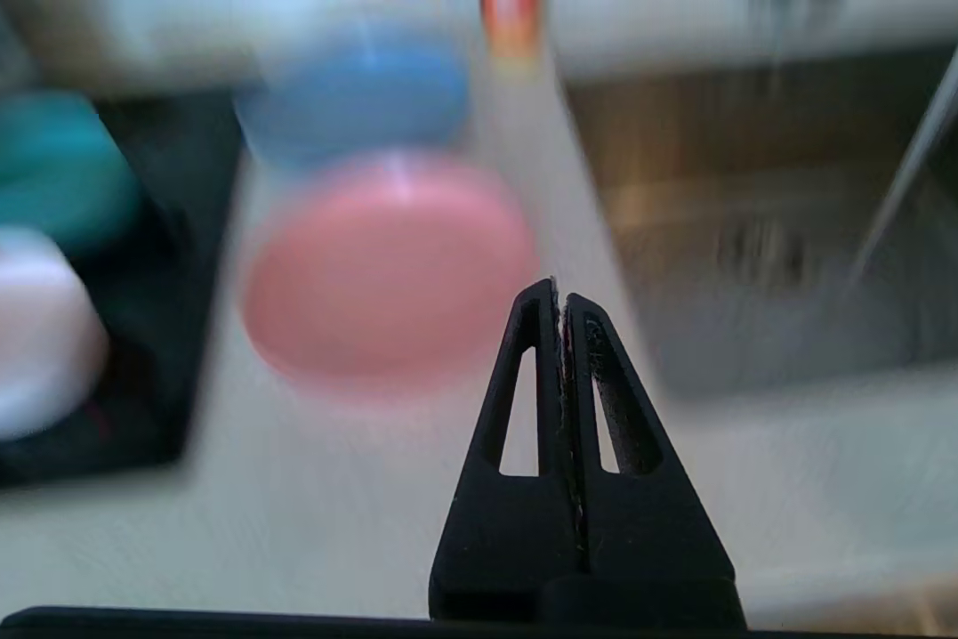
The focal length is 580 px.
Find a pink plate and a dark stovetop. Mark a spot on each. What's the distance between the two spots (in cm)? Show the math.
Pink plate: at (396, 263), depth ≈ 43.0 cm
Dark stovetop: at (151, 279), depth ≈ 43.8 cm
Offset in the image plane ≈ 18.9 cm
Depth offset = 43.8 - 43.0 = 0.8 cm
Total distance = sqrt(offset in the image plane^2 + depth offset^2) = sqrt(18.9^2 + 0.8^2) = 18.9 cm
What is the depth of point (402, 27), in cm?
63.1
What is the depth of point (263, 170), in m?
0.50
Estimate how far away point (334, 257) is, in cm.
43.5
